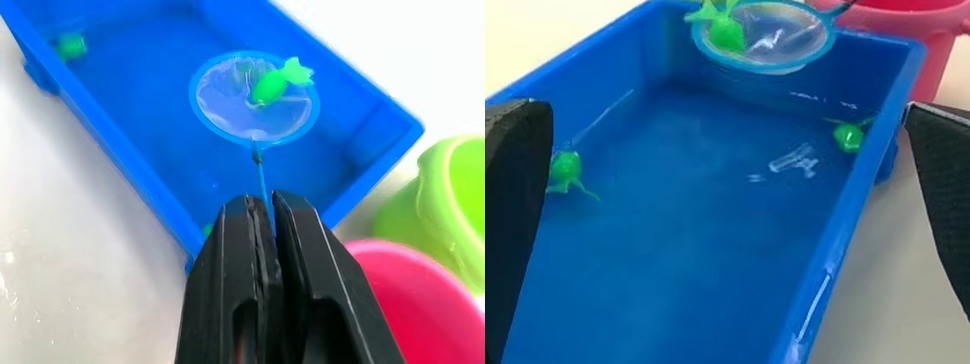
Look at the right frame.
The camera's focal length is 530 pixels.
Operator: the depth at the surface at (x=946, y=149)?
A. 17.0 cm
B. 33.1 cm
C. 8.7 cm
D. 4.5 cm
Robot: C
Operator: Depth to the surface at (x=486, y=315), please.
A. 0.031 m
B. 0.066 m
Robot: B
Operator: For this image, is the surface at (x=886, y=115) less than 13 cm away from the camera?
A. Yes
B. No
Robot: B
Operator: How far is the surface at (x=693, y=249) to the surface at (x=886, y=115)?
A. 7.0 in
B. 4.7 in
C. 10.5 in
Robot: B
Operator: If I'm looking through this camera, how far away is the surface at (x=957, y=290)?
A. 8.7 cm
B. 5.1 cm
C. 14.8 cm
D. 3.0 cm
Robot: A
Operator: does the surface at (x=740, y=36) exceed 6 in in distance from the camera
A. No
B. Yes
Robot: B
